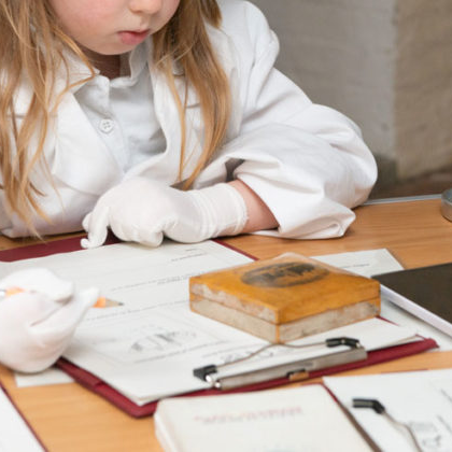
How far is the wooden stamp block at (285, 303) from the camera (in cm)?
101.2
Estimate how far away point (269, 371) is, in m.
0.93
